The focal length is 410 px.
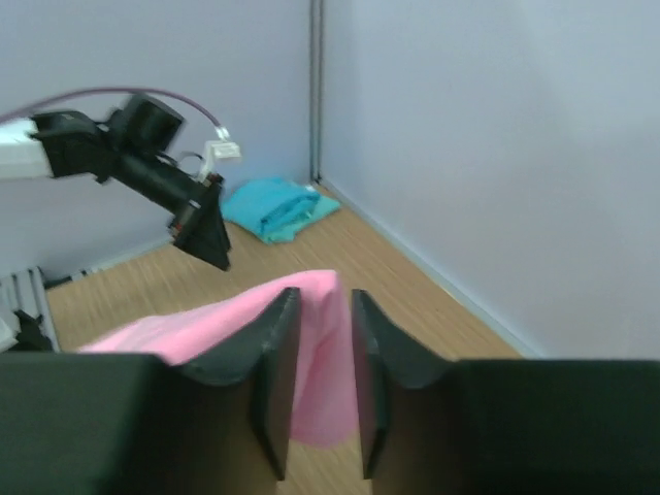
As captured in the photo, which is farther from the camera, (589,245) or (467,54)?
(467,54)

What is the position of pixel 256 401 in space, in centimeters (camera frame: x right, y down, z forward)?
(-1.3, 2.7, 7.0)

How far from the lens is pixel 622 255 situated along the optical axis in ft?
1.861

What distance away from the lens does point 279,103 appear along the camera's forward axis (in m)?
0.992

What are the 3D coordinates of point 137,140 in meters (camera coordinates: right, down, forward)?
(-0.242, -0.133, 0.501)

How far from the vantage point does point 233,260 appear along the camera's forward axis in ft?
2.997

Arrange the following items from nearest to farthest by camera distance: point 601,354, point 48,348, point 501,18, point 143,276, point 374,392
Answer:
1. point 374,392
2. point 501,18
3. point 601,354
4. point 48,348
5. point 143,276

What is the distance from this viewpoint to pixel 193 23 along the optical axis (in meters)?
0.772

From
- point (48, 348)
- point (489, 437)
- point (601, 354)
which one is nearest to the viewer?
point (489, 437)

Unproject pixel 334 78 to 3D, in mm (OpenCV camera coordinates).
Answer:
(7, -402, 961)

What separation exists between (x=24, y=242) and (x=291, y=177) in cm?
65.1

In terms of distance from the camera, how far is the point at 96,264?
964 millimetres

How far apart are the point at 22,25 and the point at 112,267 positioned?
0.468 m

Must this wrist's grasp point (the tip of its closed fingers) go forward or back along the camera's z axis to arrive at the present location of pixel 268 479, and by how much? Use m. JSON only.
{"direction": "back", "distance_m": 0.062}

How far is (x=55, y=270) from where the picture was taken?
36.11 inches

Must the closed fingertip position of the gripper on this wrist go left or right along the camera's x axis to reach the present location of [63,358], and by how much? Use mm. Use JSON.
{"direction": "left", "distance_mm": 20}

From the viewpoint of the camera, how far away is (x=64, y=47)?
0.682m

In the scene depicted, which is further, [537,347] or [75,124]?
[537,347]

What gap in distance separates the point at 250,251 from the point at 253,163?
260mm

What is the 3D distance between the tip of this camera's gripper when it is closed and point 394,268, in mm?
780

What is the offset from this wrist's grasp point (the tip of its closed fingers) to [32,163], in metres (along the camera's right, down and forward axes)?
(-0.331, -0.111, 0.296)

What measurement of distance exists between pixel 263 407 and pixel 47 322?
2.907 ft

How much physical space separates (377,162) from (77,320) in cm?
71.3

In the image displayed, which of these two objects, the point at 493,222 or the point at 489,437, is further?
the point at 493,222

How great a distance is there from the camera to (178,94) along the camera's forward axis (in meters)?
0.839

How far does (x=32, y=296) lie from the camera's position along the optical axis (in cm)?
81.4
